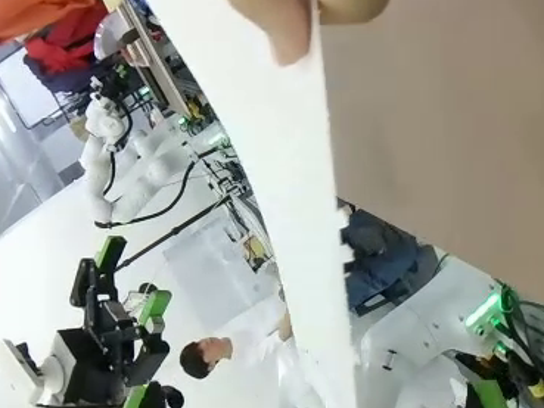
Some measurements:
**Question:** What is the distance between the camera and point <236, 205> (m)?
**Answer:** 2.676

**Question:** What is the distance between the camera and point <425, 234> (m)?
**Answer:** 0.660

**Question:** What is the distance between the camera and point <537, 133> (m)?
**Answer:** 0.357

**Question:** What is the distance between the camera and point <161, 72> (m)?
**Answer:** 2.119

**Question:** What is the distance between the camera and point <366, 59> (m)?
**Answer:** 0.544

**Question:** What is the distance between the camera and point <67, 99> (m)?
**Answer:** 4.028

